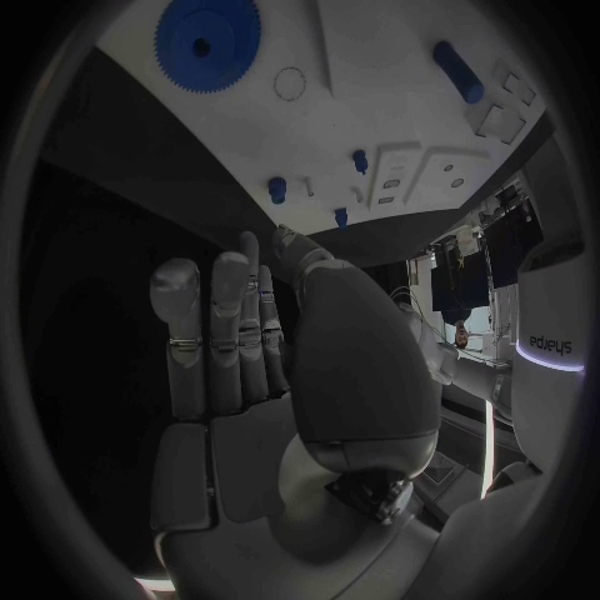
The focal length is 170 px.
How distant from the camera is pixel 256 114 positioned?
0.10 meters

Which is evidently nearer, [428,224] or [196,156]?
[196,156]

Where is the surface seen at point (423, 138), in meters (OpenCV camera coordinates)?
(0.135, -0.138, 0.116)

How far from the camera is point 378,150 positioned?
14.2cm

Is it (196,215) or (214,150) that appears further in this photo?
(196,215)

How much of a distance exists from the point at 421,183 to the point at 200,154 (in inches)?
10.89

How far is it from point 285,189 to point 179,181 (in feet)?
0.41

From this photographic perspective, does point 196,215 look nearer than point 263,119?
No

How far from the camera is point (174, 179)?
0.451 feet

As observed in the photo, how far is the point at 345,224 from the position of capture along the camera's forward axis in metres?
0.25

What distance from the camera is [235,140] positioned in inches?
4.66

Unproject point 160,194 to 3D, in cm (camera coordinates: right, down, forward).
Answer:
(-16.4, -10.2, 14.7)

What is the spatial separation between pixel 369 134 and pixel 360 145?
0.01 meters

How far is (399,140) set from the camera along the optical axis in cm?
12.6

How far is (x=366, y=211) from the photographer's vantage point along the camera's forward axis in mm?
268

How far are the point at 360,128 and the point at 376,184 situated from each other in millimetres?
83

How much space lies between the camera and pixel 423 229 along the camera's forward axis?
0.35 m

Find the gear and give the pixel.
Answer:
(206, 38)
